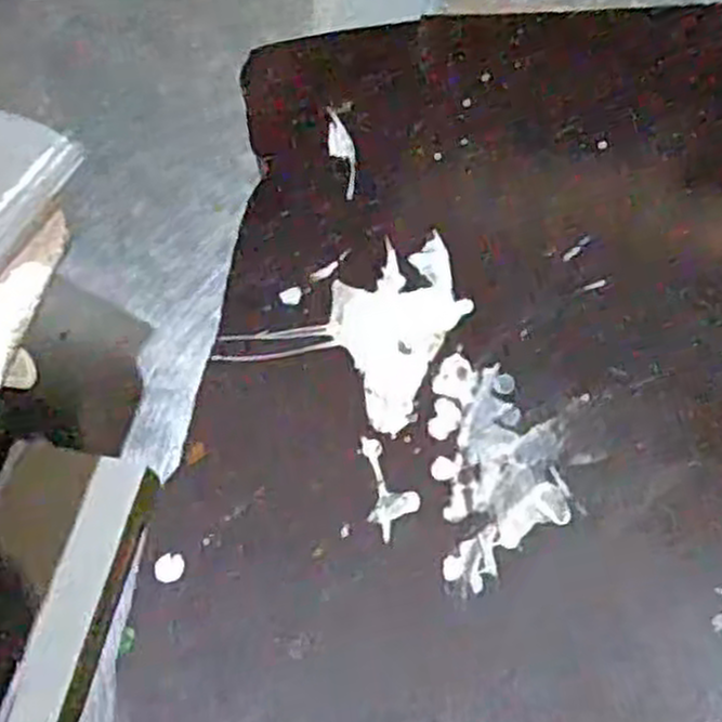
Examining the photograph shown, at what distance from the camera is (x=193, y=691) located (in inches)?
12.04

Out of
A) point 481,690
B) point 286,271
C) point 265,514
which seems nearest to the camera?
point 481,690

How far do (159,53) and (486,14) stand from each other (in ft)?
0.762

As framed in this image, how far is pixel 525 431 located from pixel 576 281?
0.246ft

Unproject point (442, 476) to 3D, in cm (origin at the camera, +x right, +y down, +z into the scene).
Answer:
(3.2, 4.4, 33.5)

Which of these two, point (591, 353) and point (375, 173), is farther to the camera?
point (375, 173)

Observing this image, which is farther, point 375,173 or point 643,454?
point 375,173

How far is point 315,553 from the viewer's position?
32.6 cm

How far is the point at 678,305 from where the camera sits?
358 mm

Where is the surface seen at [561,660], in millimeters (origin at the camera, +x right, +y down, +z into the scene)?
(68, 100, 299)

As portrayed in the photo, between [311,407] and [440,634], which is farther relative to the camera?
[311,407]

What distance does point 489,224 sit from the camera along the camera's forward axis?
0.390m

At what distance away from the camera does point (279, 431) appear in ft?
1.146

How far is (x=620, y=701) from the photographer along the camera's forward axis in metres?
0.289

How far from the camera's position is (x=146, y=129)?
0.541m

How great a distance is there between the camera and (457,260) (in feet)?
1.258

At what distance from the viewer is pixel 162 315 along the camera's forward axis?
50.4 centimetres

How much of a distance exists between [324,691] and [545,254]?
19.7cm

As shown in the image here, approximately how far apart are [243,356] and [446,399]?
8.7 cm

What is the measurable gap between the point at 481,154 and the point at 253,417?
0.170 m

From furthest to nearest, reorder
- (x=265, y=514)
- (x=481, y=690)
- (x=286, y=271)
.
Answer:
(x=286, y=271) > (x=265, y=514) > (x=481, y=690)

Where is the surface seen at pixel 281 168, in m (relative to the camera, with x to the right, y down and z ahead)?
(-0.039, -0.097, 0.424)

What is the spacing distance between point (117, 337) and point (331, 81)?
187 mm
